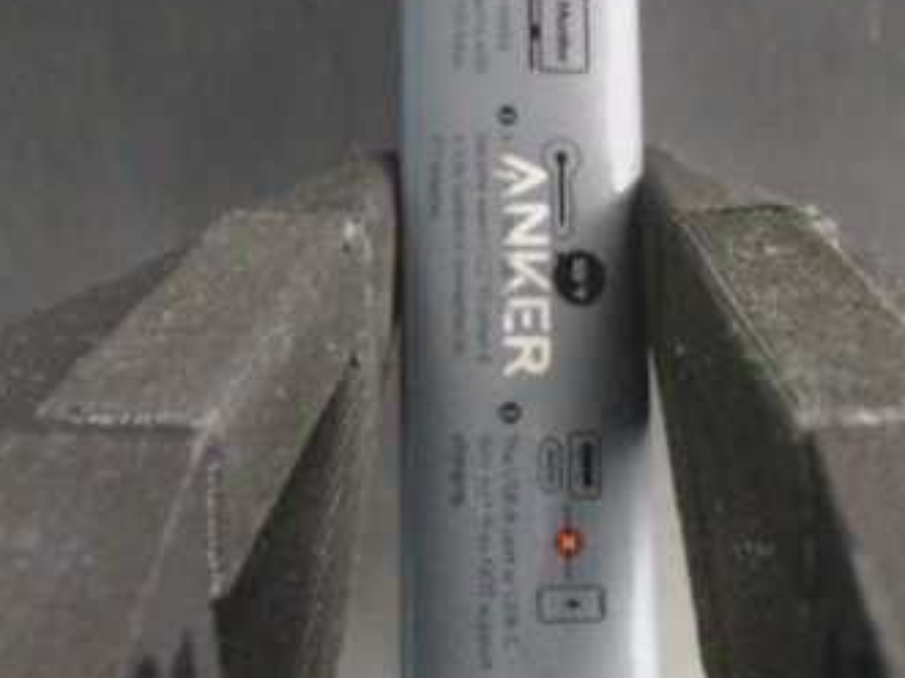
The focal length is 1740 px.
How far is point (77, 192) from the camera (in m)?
0.238
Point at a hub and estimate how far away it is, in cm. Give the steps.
Pixel: (518, 31)
Endpoints: (400, 149), (640, 148)
Span in pixels = sqrt((640 - 400)^2 + (149 - 148)^2) = 240 px
Real span: about 2.2 cm
Depth = focal length * real span / span in pixels = 1740 * 2.2 / 240 = 16.0 cm
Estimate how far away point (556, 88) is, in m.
0.156
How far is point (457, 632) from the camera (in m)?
0.153
